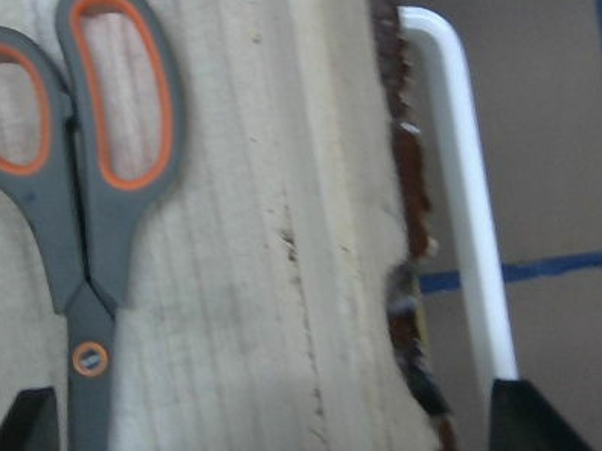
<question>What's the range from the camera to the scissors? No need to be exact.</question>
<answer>Roughly 23 cm.</answer>
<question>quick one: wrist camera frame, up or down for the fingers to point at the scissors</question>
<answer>Up.</answer>
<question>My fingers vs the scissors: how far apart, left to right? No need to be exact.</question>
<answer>Left 5 cm.</answer>
